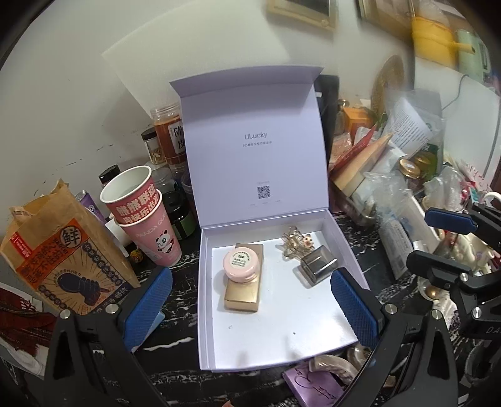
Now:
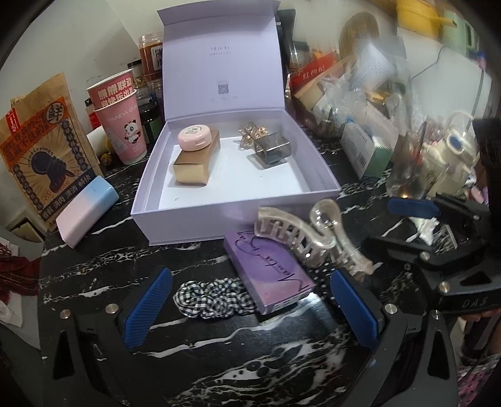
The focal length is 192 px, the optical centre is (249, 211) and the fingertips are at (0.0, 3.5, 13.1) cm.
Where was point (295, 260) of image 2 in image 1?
[339, 385]
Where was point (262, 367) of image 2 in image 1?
out of view
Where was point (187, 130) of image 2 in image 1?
[232, 257]
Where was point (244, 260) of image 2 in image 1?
[303, 393]
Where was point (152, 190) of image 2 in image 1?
[207, 327]
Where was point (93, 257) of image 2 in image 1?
[153, 374]
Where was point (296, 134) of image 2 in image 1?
[341, 242]
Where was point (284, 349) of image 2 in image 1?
out of view
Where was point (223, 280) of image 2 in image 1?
[283, 402]
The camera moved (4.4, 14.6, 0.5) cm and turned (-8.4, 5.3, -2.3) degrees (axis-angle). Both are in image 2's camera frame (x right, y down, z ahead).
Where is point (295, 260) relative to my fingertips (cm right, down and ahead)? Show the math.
Match in image 1: (339, 385)
Lens distortion: too large to triangulate
Depth by eye ≈ 16.9 cm
Right of the camera ≈ 4.2 cm
Down from the camera ≈ 4.5 cm
From the fingertips = (right, down, depth) − fingertips = (4.2, 4.5, 16.9) − (0.0, 3.5, 13.1) = (4.2, 1.0, 3.8) cm
Between the fingers? no
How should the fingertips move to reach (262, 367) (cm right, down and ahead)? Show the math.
Match in image 1: out of view, so can't triangulate
Depth by eye ≈ 13.2 cm
Right of the camera ≈ 1.2 cm
Down from the camera ≈ 14.2 cm
From the fingertips = (right, down, depth) − fingertips = (1.2, 14.2, 13.2) − (0.0, 3.5, 13.1) = (1.2, 10.7, 0.1) cm
Between the fingers? no
